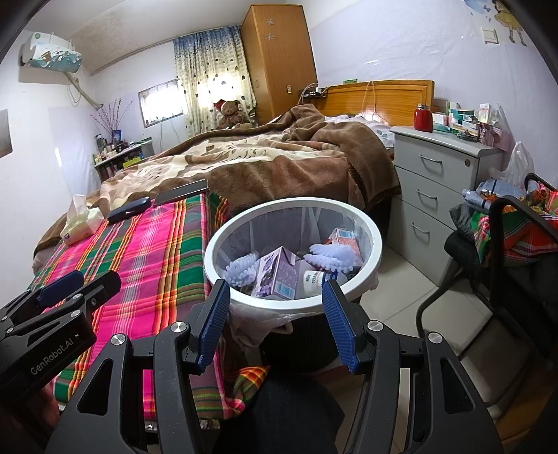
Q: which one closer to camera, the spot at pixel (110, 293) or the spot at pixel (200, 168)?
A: In the comparison between the spot at pixel (110, 293) and the spot at pixel (200, 168), the closer to the camera is the spot at pixel (110, 293).
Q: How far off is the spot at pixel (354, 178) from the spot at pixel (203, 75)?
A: The straight-line distance between the spot at pixel (203, 75) and the spot at pixel (354, 178) is 2442 millimetres.
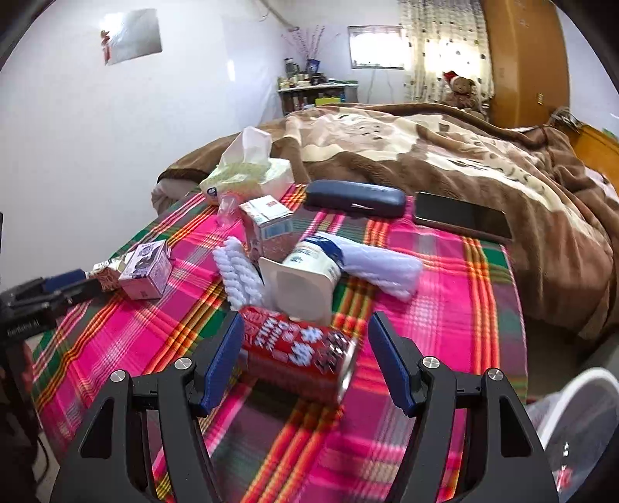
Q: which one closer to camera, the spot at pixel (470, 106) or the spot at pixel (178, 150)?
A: In the comparison between the spot at pixel (470, 106) and the spot at pixel (178, 150), the closer to the camera is the spot at pixel (178, 150).
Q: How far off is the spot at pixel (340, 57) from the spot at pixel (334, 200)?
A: The straight-line distance between the spot at pixel (334, 200) and the spot at pixel (340, 57) is 2533 millimetres.
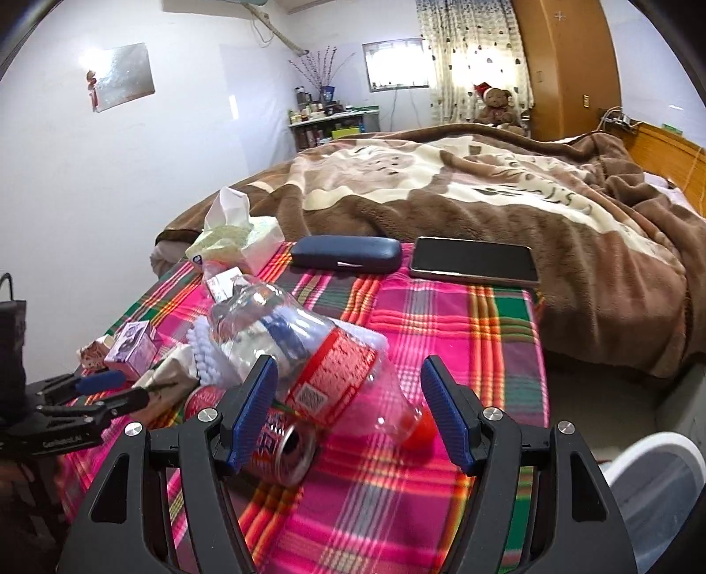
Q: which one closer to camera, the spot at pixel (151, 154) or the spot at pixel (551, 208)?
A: In the comparison between the spot at pixel (151, 154) and the spot at pixel (551, 208), the closer to the camera is the spot at pixel (551, 208).
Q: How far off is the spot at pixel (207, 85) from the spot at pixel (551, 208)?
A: The straight-line distance between the spot at pixel (551, 208) and the spot at pixel (207, 85) is 1908 millimetres.
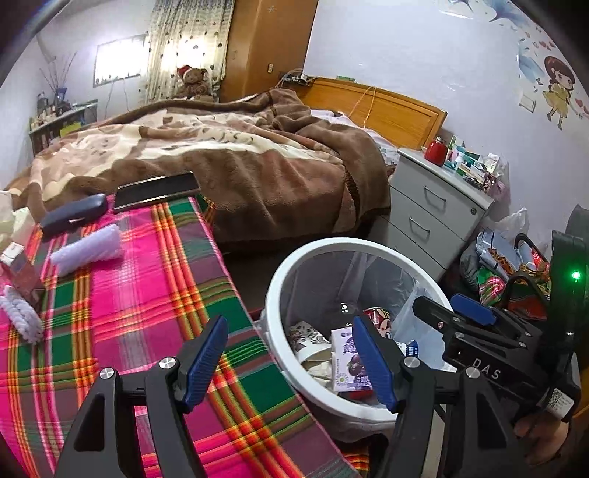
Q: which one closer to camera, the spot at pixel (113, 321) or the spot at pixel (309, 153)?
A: In the comparison between the spot at pixel (113, 321) and the spot at pixel (309, 153), the closer to the camera is the spot at pixel (113, 321).
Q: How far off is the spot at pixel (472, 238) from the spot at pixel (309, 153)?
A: The straight-line distance between the spot at pixel (309, 153) and the spot at pixel (472, 238) is 639 millimetres.
